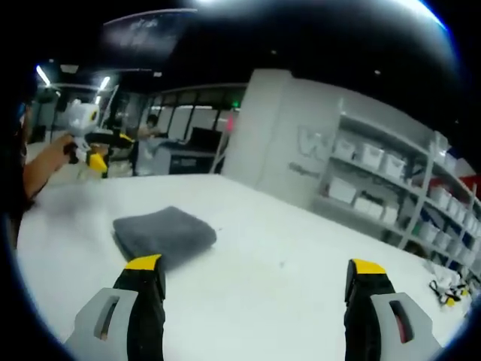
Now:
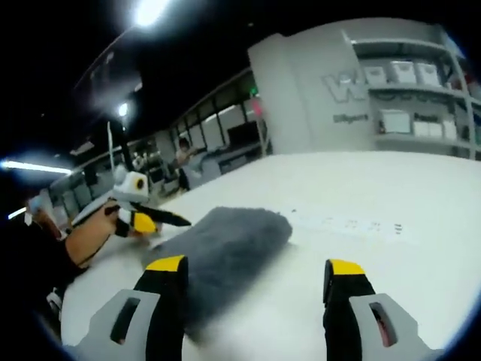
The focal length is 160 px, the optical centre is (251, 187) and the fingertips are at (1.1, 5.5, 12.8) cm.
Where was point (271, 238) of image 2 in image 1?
[200, 242]
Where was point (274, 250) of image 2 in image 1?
[199, 250]
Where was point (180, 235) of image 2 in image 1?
[137, 217]
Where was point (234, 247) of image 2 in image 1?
[175, 240]
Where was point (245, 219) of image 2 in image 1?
[192, 223]
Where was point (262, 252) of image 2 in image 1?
[191, 248]
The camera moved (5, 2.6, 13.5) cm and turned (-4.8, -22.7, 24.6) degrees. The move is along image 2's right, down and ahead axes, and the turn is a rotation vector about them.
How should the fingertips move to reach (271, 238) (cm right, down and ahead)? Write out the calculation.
In image 1: (200, 242)
Lens distortion: too large to triangulate
Depth by eye ≈ 18.3 cm
Right of the camera ≈ 2.5 cm
Down from the camera ≈ 6.1 cm
Offset = (right, down, depth) - fingertips = (2.5, 6.1, 18.3) - (1.1, 5.5, 12.8) = (1.4, 0.6, 5.5) cm
Between the fingers? no
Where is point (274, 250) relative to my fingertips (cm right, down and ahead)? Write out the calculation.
In image 1: (199, 250)
Lens distortion: too large to triangulate
Depth by eye ≈ 18.4 cm
Right of the camera ≈ 2.9 cm
Down from the camera ≈ 7.8 cm
Offset = (right, down, depth) - fingertips = (2.9, 7.8, 18.4) - (1.1, 5.5, 12.8) = (1.8, 2.3, 5.6) cm
Between the fingers? no
